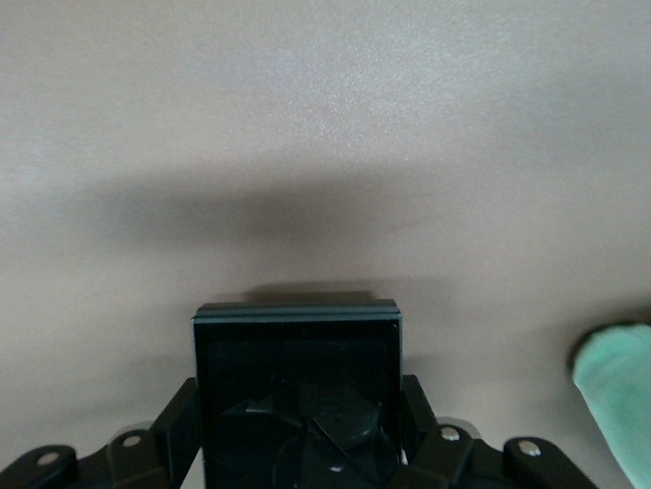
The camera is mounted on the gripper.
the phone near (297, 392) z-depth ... 13.1 centimeters
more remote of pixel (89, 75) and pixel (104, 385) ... pixel (104, 385)
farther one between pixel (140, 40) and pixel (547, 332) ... pixel (547, 332)
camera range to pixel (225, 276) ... 15.2 centimeters
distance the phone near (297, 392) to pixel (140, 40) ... 13.0 centimeters
